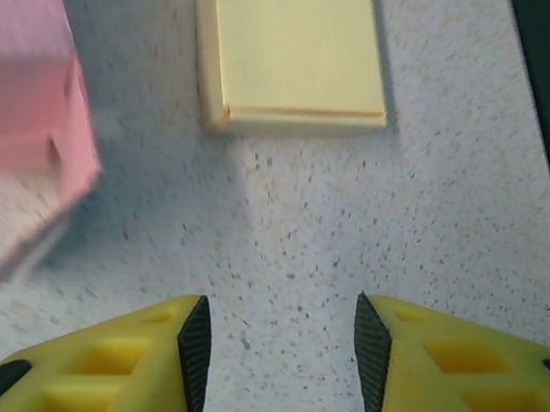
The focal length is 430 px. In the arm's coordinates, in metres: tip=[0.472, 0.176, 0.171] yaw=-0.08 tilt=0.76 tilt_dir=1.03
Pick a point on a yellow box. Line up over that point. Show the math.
Yellow box: at (292, 12)
Going straight down, the gripper lands at: (172, 274)
Offset right in the image: about 0.055 m
Offset up in the image: about 0.148 m
Image right, in the arm's axes = (cos(yaw), sin(yaw)) = (cos(-0.08), sin(-0.08)) = (0.997, -0.080)
Image up, in the arm's axes = (-sin(yaw), cos(yaw)) = (0.080, 0.997)
Move = offset right * image right + offset up * image up = 0.055 * (0.997, -0.080) + 0.148 * (0.080, 0.997) = (0.067, 0.143) m
Target = tip + move = (0.472, 0.176) + (0.067, 0.143) = (0.539, 0.319) m
Length of the move = sqrt(0.067^2 + 0.143^2) = 0.158 m
Lined up to begin with (within 0.02 m)? 0.158 >= 0.02, so no
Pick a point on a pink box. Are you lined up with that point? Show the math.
Pink box: at (2, 77)
Going straight down, the gripper lands at: (172, 274)
Offset right in the image: about -0.073 m
Offset up in the image: about 0.070 m
Image right, in the arm's axes = (cos(yaw), sin(yaw)) = (cos(-0.08), sin(-0.08)) = (0.997, -0.080)
Image up, in the arm's axes = (-sin(yaw), cos(yaw)) = (0.080, 0.997)
Move = offset right * image right + offset up * image up = -0.073 * (0.997, -0.080) + 0.070 * (0.080, 0.997) = (-0.067, 0.076) m
Target = tip + move = (0.472, 0.176) + (-0.067, 0.076) = (0.405, 0.252) m
Length of the move = sqrt((-0.067)^2 + 0.076^2) = 0.101 m
Lined up (within 0.02 m)? 0.101 >= 0.02, so no
